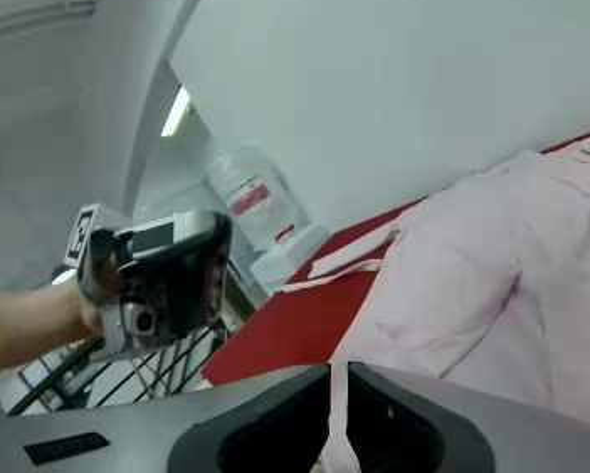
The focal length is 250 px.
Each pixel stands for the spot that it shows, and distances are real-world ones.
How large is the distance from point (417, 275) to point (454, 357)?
0.202m

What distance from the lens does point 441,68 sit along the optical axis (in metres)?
0.595

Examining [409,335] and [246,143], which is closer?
[409,335]

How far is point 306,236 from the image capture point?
1079mm

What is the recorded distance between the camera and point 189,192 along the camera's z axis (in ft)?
15.243

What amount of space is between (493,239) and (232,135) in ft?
4.046

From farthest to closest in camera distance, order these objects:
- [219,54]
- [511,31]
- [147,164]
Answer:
[147,164]
[219,54]
[511,31]

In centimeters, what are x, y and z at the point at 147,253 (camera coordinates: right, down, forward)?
(-12.1, 1.3, 19.8)

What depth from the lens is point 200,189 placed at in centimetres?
465.3

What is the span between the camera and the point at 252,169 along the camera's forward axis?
1046 millimetres

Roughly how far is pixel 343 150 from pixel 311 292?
1.848 feet

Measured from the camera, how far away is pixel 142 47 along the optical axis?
4.260ft

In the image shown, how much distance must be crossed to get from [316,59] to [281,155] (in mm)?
439

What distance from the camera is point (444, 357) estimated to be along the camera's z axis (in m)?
0.236

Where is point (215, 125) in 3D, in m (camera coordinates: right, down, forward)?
(-0.431, -0.590, 1.299)

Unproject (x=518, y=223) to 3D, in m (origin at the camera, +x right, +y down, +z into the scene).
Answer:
(0.374, -0.025, 0.332)

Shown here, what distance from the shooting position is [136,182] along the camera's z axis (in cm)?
266.5

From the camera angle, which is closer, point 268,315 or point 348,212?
point 268,315

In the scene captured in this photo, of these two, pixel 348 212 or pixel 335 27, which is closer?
pixel 335 27

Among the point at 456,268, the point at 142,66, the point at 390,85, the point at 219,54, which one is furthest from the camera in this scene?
the point at 142,66

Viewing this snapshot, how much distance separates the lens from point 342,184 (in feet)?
3.329

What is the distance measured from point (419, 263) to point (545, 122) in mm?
594

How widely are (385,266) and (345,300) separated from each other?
11.1 centimetres
